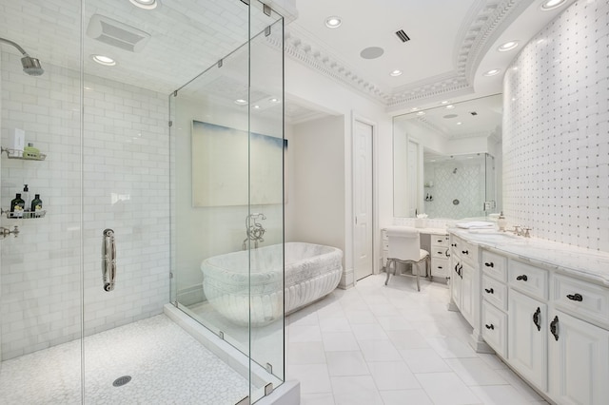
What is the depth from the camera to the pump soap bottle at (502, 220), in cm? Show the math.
Edges: (501, 211), (502, 231)
True size parallel to the image plane ≈ 20.9 cm
Size in pixels = √((502 − 501)² + (231 − 211)²) = 20 px
Focal length ≈ 260 px
Distance = focal length × true size ÷ size in pixels = 260 × 20.9 ÷ 20 = 271.7 cm
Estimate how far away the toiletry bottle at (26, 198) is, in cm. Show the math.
Edges: (25, 183), (26, 210)
True size parallel to the image plane ≈ 19.9 cm
Size in pixels = √((26 − 25)² + (210 − 183)²) = 27 px
Distance = focal length × true size ÷ size in pixels = 260 × 19.9 ÷ 27 = 191.6 cm
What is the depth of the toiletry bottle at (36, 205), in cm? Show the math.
Edges: (37, 193), (36, 217)
True size parallel to the image plane ≈ 18.1 cm
Size in pixels = √((37 − 36)² + (217 − 193)²) = 24 px
Distance = focal length × true size ÷ size in pixels = 260 × 18.1 ÷ 24 = 196.1 cm
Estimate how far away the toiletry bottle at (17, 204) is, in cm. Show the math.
Edges: (18, 192), (16, 217)
True size parallel to the image plane ≈ 18.3 cm
Size in pixels = √((18 − 16)² + (217 − 192)²) = 25 px
Distance = focal length × true size ÷ size in pixels = 260 × 18.3 ÷ 25 = 190.3 cm
